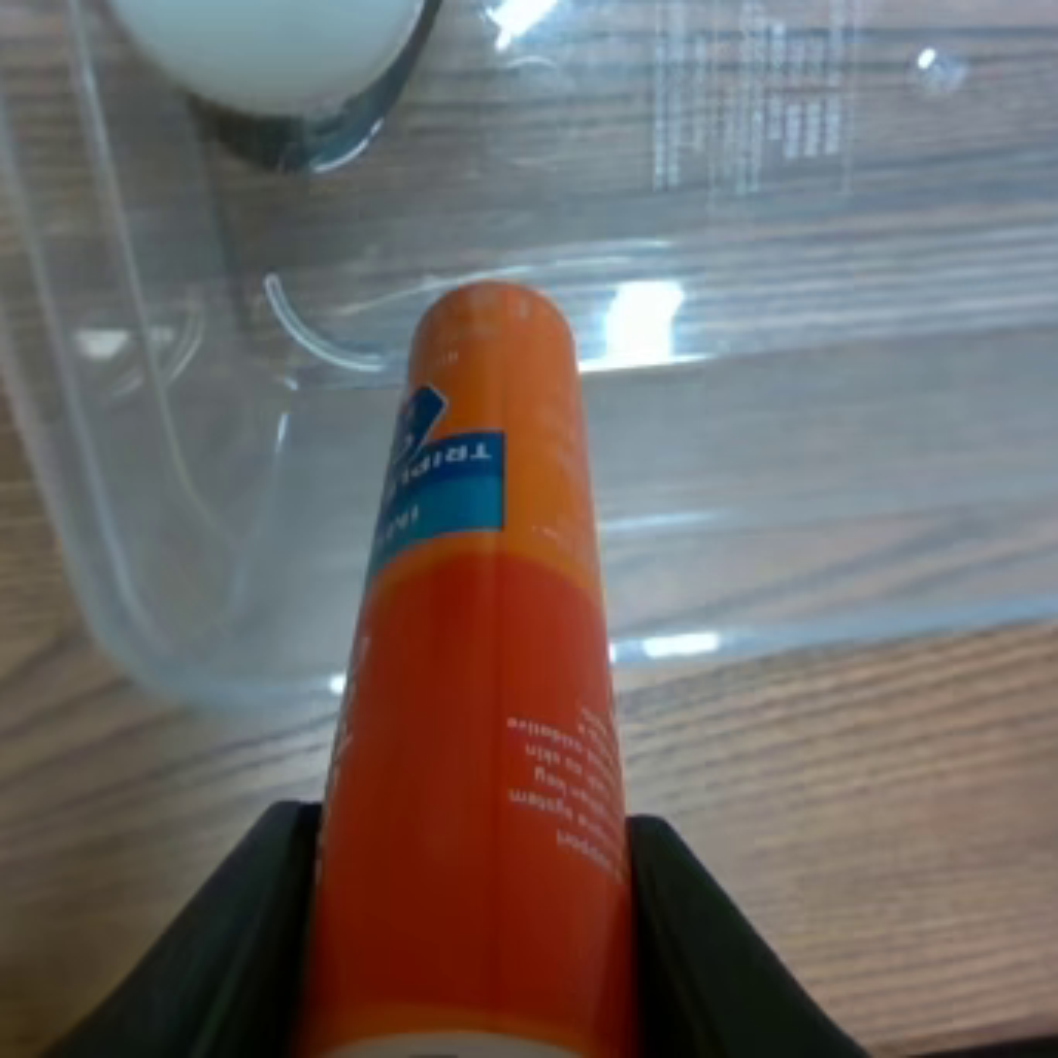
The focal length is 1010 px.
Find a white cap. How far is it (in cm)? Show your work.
Pixel: (276, 23)
Edge pixels: (128, 29), (409, 29)
Apparent span = 409 − 128 = 281 px
Real span ≈ 2.5 cm
Distance from the camera = focal length × real span ÷ apparent span = 1010 × 2.5 ÷ 281 = 9.0 cm
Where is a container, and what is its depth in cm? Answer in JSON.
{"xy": [969, 211], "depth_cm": 21.9}
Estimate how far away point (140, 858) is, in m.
0.28
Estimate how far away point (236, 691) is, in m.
0.26
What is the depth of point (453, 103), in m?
0.20
